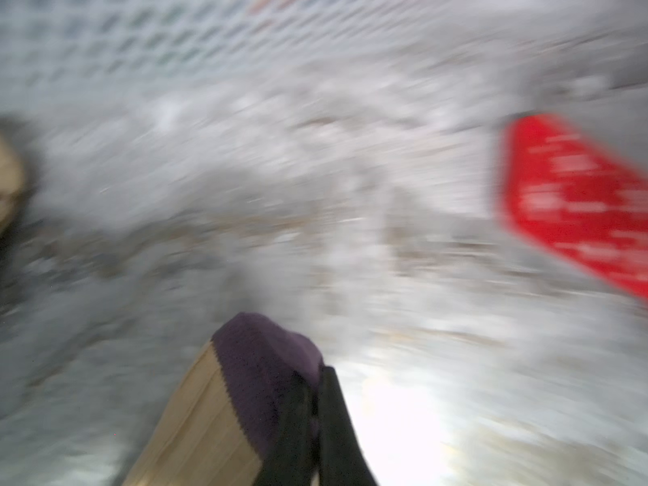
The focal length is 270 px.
distance from camera to point 215,209?
=> 14.9 cm.
Does point 393,470 appear closer to the camera than point 624,325 in this picture?
=> Yes.
Which is farther from the spot the photo was taken from, point 259,144 or point 343,451?
=> Point 259,144.
Camera distance of point 433,70?
=> 18.6 cm.
Depth to point 98,173, please.
=> 14.0 cm.
So how far is point 98,173 from point 433,70?
=> 21.6 cm.
dist point 215,209 to point 393,470?
=> 16.1 cm.
